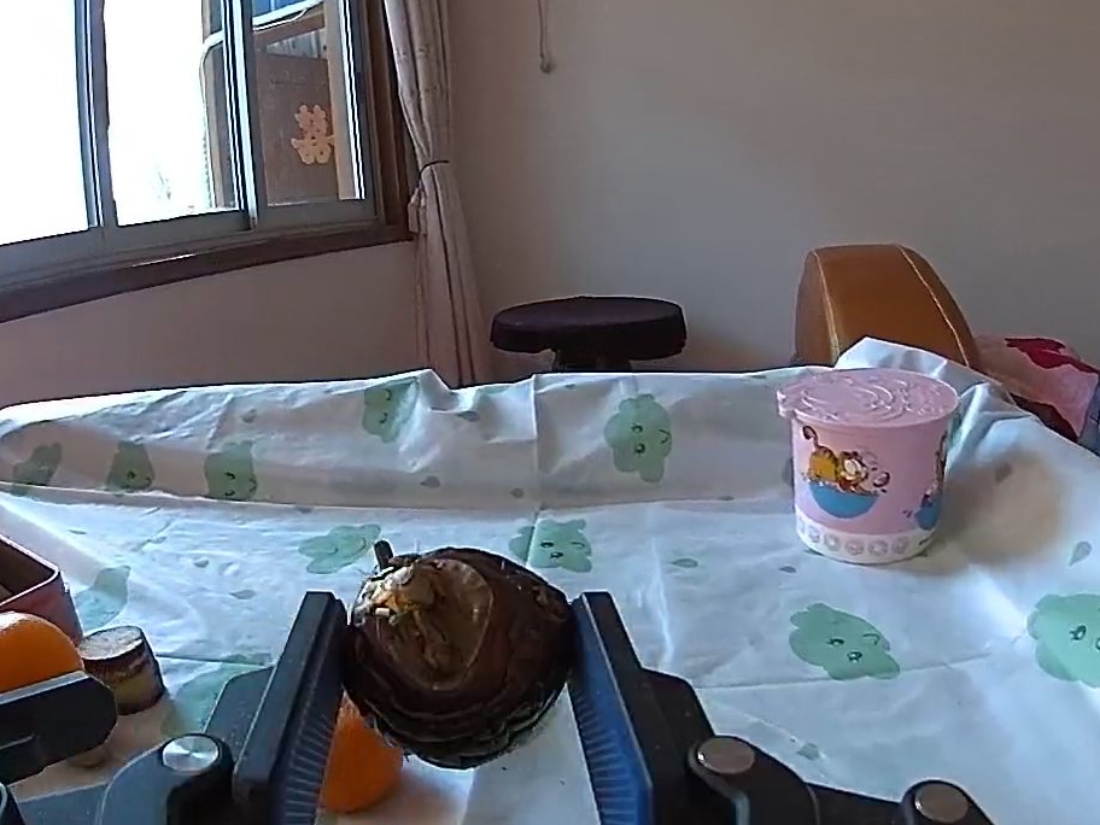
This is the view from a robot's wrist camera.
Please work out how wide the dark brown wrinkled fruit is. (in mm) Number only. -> 34
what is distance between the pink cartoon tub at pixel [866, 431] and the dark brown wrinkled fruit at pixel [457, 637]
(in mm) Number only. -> 297
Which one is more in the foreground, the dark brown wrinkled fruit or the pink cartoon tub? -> dark brown wrinkled fruit
